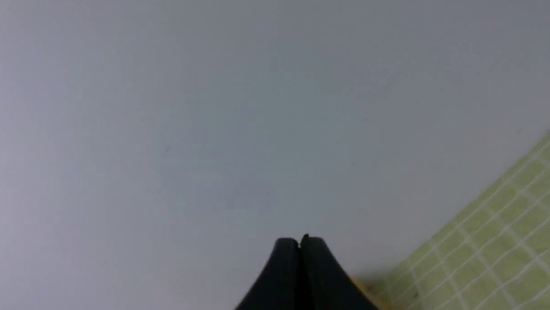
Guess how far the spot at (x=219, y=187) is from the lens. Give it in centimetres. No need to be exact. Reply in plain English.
The camera sees the spot at (x=219, y=187) at a depth of 65 centimeters.

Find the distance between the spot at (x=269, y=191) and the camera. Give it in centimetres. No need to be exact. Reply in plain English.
The spot at (x=269, y=191) has a depth from the camera of 64 centimeters.

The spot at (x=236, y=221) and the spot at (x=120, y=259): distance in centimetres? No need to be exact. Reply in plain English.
Straight-line distance, the spot at (x=236, y=221) to the spot at (x=120, y=259): 23 centimeters.

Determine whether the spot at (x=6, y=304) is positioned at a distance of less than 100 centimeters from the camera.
Yep.

